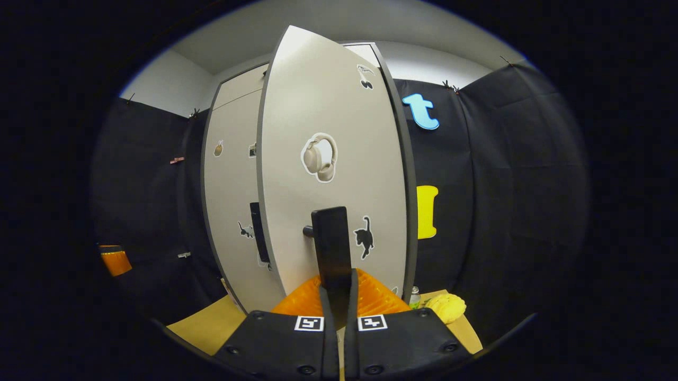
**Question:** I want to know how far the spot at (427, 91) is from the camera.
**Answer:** approx. 52.2 centimetres

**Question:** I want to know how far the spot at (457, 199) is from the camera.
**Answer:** approx. 54.3 centimetres

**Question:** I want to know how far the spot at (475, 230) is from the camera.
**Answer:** approx. 56.2 centimetres

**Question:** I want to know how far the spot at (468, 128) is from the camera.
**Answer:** approx. 52.5 centimetres

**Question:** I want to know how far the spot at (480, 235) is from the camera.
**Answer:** approx. 56.1 centimetres

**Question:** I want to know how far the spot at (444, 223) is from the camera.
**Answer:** approx. 54.5 centimetres

